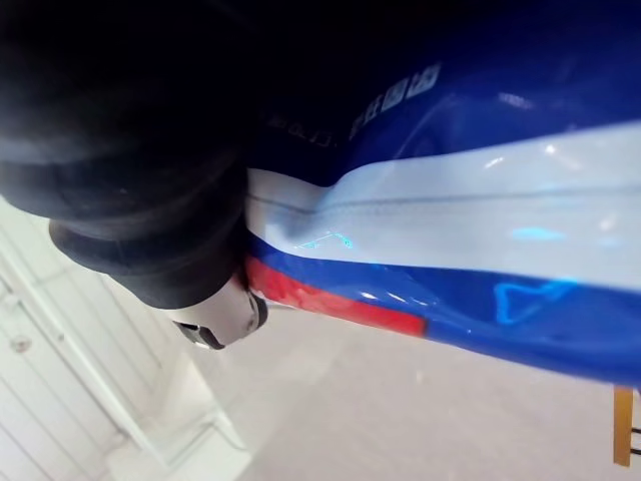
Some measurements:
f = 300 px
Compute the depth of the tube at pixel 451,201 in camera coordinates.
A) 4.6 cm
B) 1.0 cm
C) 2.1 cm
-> A)
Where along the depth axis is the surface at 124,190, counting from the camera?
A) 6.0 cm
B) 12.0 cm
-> A)
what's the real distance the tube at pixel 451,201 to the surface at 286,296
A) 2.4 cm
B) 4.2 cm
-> B)
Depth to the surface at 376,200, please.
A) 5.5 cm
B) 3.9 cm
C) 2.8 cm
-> A)
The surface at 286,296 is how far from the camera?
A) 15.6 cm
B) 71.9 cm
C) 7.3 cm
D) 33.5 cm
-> C)
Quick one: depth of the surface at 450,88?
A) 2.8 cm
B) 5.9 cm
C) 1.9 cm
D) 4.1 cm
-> B)
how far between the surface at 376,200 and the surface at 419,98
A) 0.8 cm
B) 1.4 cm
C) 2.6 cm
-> C)
